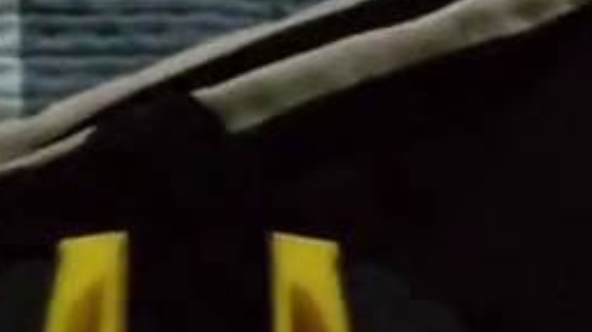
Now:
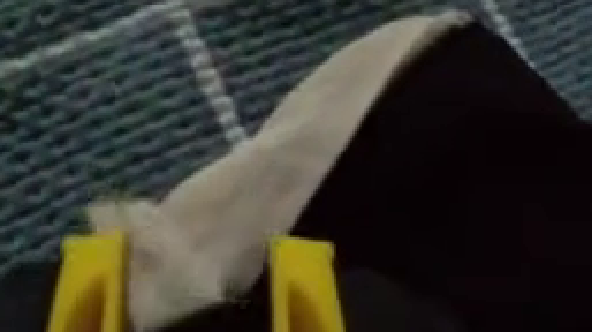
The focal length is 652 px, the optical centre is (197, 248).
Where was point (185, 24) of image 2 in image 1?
out of view
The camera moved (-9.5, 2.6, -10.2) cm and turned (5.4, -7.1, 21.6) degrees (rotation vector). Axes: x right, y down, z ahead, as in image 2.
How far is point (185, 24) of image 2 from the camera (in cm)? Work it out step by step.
In image 1: out of view, so can't triangulate
Estimated depth ≈ 37.9 cm
